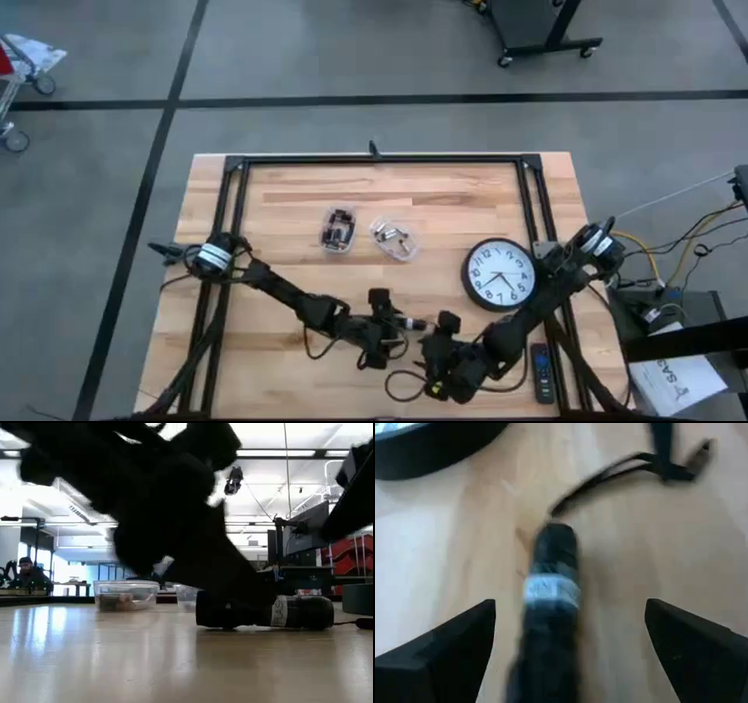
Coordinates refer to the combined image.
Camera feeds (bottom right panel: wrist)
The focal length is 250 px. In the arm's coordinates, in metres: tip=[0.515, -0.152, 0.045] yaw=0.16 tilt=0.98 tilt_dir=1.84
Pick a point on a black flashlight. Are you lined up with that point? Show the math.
Black flashlight: at (552, 591)
Where the gripper would land if lowered vertically: (574, 618)
Error right in the picture ≈ -0.009 m
Error up in the picture ≈ 0.013 m
Picture right, in the arm's axes = (cos(yaw), sin(yaw)) = (cos(0.16), sin(0.16)) = (0.987, 0.159)
Picture up, in the arm's axes = (-sin(yaw), cos(yaw)) = (-0.159, 0.987)
Move = error right * picture right + error up * picture up = -0.009 * (0.987, 0.159) + 0.013 * (-0.159, 0.987) = (-0.011, 0.011) m
New position = tip + move = (0.515, -0.152) + (-0.011, 0.011) = (0.504, -0.141) m
Length of the move = sqrt((-0.011)^2 + 0.011^2) = 0.016 m
Lined up (within 0.02 m)? 0.016 < 0.02, so yes
